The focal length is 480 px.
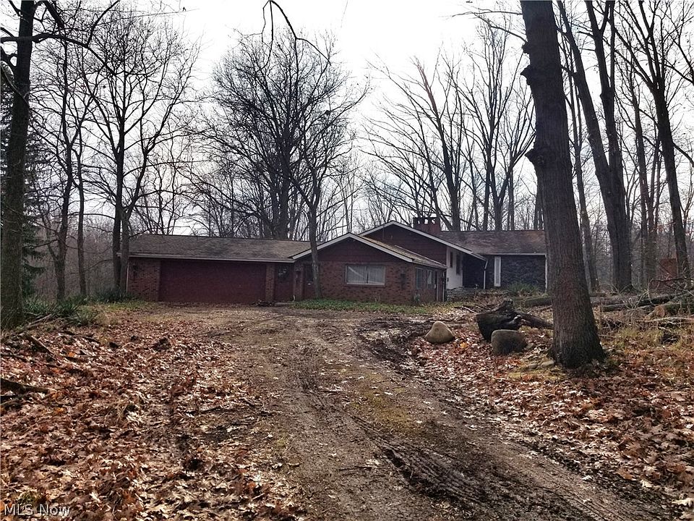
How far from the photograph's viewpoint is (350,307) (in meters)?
21.5

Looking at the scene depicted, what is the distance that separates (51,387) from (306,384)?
3.75 metres

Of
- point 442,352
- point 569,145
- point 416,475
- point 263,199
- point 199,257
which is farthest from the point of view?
point 263,199

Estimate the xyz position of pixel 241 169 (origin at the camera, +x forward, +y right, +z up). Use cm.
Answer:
(3362, -738, 637)

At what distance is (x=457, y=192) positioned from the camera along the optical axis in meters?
39.5

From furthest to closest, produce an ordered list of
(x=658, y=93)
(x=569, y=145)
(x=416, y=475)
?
(x=658, y=93), (x=569, y=145), (x=416, y=475)

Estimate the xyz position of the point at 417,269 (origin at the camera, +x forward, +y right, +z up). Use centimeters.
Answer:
(2548, 375, -48)

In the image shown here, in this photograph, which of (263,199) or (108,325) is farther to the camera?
(263,199)

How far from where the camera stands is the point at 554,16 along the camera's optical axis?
8656 mm

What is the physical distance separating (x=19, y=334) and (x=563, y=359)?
922cm

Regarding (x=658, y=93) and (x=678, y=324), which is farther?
(x=658, y=93)

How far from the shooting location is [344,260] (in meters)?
25.9

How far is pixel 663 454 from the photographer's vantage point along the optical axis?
4.71 m

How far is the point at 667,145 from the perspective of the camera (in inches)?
590

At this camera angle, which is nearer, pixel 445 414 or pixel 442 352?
pixel 445 414

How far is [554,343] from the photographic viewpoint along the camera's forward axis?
26.8 feet

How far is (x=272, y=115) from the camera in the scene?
27.7 m

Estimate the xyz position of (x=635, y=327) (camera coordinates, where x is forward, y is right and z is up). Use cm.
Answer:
(903, 544, -126)

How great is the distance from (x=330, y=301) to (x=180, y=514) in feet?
65.1

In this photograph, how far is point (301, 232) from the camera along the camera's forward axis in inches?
1820

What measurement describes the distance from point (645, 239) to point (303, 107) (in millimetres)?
21232

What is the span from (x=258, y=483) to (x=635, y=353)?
647 centimetres

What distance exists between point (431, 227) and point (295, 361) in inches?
1026
